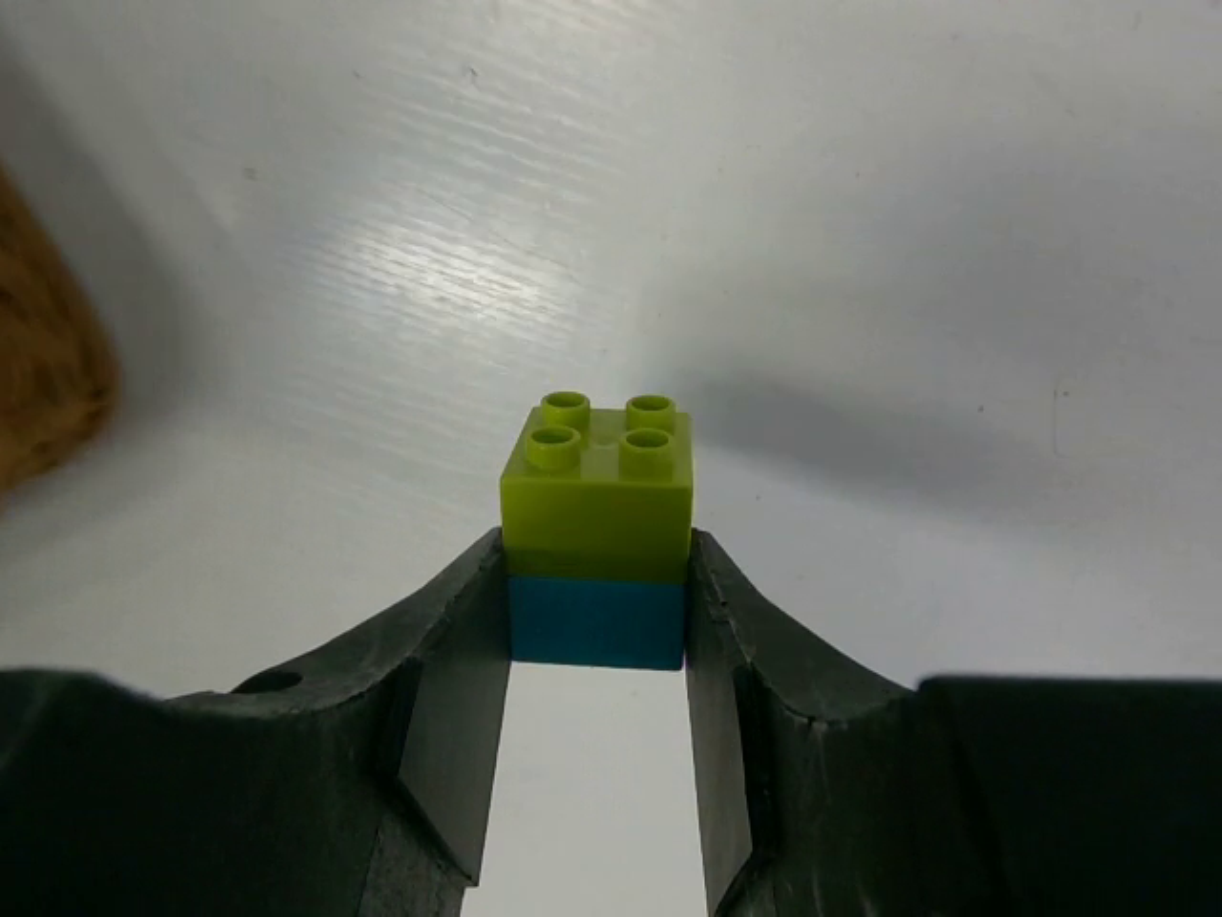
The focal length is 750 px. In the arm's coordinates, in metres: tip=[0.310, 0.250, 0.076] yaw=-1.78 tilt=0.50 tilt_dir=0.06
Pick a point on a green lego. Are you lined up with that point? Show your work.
Green lego: at (596, 482)
Going straight down, the gripper lands at: (598, 547)
Error right in the picture ≈ 0.004 m
Error up in the picture ≈ 0.023 m
Picture right, in the arm's axes = (cos(yaw), sin(yaw)) = (cos(-1.78), sin(-1.78)) = (-0.208, -0.978)
Picture up, in the arm's axes = (-sin(yaw), cos(yaw)) = (0.978, -0.208)
Move = error right × picture right + error up × picture up = 0.004 × (-0.208, -0.978) + 0.023 × (0.978, -0.208) = (0.022, -0.009) m
New position = tip + move = (0.310, 0.250) + (0.022, -0.009) = (0.332, 0.241) m
Distance to move = √(0.022² + (-0.009)²) = 0.024 m
Lined up (within 0.02 m)? 0.024 ≥ 0.02, so no
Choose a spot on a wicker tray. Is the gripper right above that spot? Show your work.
Wicker tray: at (58, 358)
Going straight down, the gripper lands at: (598, 547)
Error right in the picture ≈ -0.154 m
Error up in the picture ≈ 0.023 m
Picture right, in the arm's axes = (cos(yaw), sin(yaw)) = (cos(-1.78), sin(-1.78)) = (-0.208, -0.978)
Picture up, in the arm's axes = (-sin(yaw), cos(yaw)) = (0.978, -0.208)
Move = error right × picture right + error up × picture up = -0.154 × (-0.208, -0.978) + 0.023 × (0.978, -0.208) = (0.055, 0.146) m
New position = tip + move = (0.310, 0.250) + (0.055, 0.146) = (0.365, 0.396) m
Distance to move = √(0.055² + 0.146²) = 0.156 m
Lined up (within 0.02 m)? 0.156 ≥ 0.02, so no
